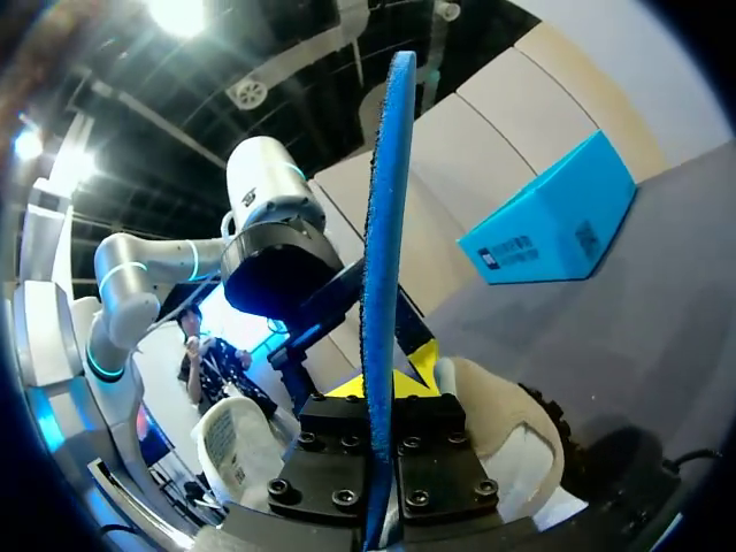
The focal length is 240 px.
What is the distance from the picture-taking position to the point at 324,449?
0.204 feet

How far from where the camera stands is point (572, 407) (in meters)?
0.124

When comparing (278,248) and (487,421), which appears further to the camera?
(278,248)

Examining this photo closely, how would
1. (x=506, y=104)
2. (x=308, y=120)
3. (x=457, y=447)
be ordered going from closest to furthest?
(x=457, y=447) < (x=506, y=104) < (x=308, y=120)

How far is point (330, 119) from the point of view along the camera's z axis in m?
4.163

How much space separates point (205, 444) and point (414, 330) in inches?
5.29

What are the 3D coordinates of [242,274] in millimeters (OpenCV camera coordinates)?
(-87, -5, 130)

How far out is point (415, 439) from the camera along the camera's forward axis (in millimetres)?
67

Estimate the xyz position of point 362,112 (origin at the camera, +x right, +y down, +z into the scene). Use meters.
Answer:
(-0.459, -3.678, 4.264)

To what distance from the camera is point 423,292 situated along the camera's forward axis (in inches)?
63.50

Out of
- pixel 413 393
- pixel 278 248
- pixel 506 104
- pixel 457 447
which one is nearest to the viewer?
pixel 457 447

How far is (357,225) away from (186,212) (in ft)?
14.990

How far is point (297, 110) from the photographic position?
355.6 centimetres

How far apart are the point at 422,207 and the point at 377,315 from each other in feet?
5.969

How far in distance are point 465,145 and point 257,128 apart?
390.7cm

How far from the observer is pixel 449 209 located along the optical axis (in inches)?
71.38

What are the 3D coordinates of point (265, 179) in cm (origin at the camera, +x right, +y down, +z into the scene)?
(-12.1, -10.4, 20.8)

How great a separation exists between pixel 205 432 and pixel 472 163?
2041 mm

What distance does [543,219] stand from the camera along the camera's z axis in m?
0.266

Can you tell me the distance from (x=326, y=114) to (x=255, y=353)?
462.1cm

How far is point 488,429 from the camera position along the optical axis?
0.070 meters

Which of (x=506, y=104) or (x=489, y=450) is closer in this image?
(x=489, y=450)

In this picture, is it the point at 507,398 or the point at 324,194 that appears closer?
the point at 507,398
